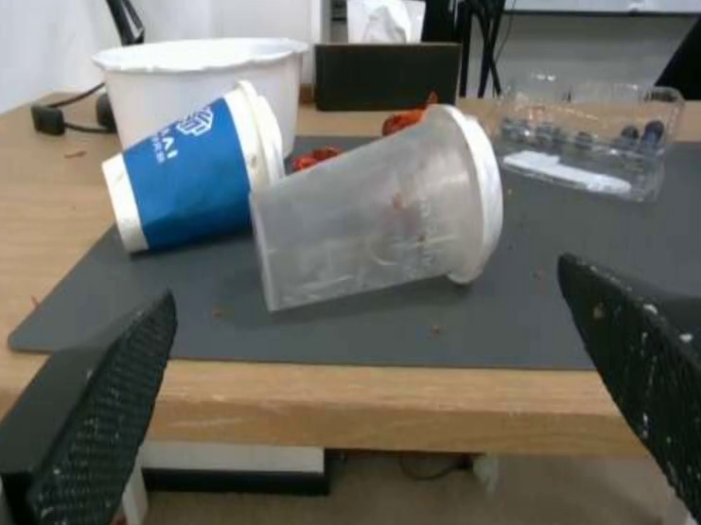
Q: distance between the surface at (21, 171) and the surface at (375, 30) in inches? No need to be exact. Return JSON.
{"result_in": 21}
I'd like the distance from the camera to the surface at (514, 6). Report lengths in inches. No need to be exact. Return JSON.
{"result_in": 94}
i need the depth for the surface at (96, 201)
Report lengths in inches. No need to be exact. Return JSON.
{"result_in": 17}
how far between the surface at (46, 448) and the surface at (514, 6)
Report lengths in inches. No need to be exact. Return JSON.
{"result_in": 106}
Where along the depth axis is the surface at (196, 233), counting from the camera in inches? No need to be exact. Return JSON.
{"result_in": 14}
which is deeper the surface at (21, 171) or the surface at (375, 30)
Return JSON.
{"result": "surface at (375, 30)"}
From the camera's point of view, how much farther is the surface at (109, 154) than the surface at (46, 448) in inches? No need to be exact. Return JSON.
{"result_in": 19}
Please give distance of the surface at (109, 154) from the surface at (96, 201). Report lengths in inches. No need to be exact. Return JSON.
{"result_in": 5}
